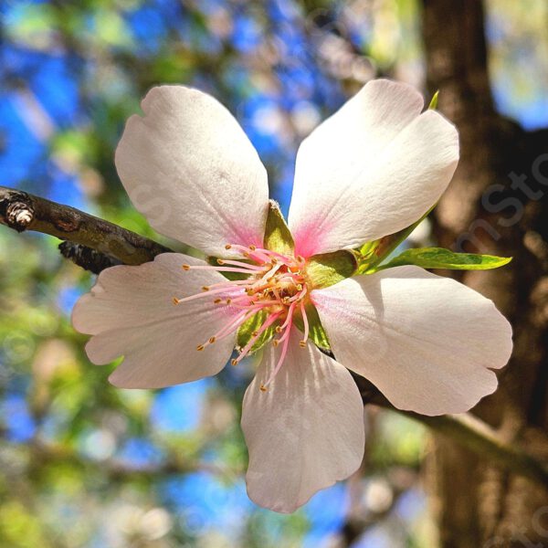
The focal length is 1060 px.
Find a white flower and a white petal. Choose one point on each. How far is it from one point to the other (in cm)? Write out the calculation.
White flower: at (285, 285), depth: about 10.2 cm
White petal: at (416, 337), depth: about 9.3 cm
Gap in the image plane: about 1.2 cm
Depth gap = 10.2 - 9.3 = 0.9 cm
Total distance = sqrt(gap in the image plane^2 + depth gap^2) = sqrt(1.2^2 + 0.9^2) = 1.5 cm
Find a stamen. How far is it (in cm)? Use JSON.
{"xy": [216, 268], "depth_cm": 10.0}
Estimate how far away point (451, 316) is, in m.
0.09
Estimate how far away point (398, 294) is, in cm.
9.4
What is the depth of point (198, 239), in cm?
10.1
